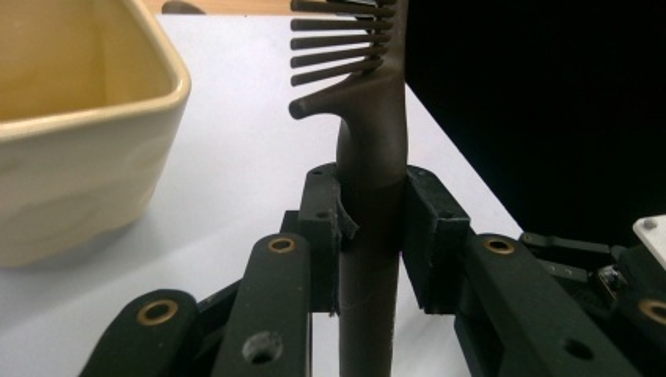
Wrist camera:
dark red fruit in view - nope
range to the cream-yellow container - 11.0 centimeters
